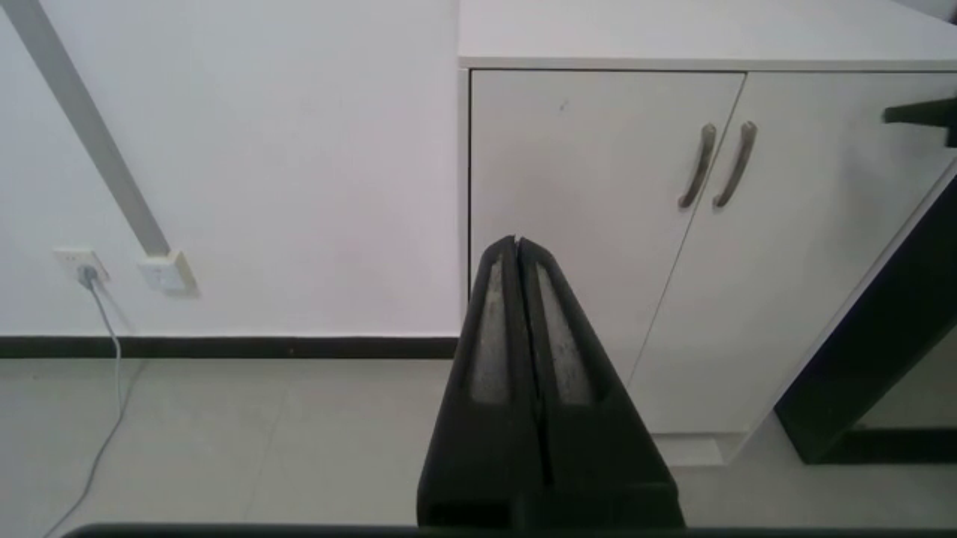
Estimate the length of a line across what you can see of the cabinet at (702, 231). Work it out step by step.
True size ~ 57.1 cm
Endpoints: (468, 231), (905, 231)
Size in the image = 905 - 468 = 437 px
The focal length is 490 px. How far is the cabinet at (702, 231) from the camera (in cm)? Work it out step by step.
Depth = focal length * true size / size in the image = 490 * 57.1 / 437 = 64.0 cm
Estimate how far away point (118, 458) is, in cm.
109.3
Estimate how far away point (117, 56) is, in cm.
78.0
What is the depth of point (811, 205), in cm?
60.7
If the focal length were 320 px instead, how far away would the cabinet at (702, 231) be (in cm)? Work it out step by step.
Depth = focal length * true size / size in the image = 320 * 57.1 / 437 = 41.8 cm
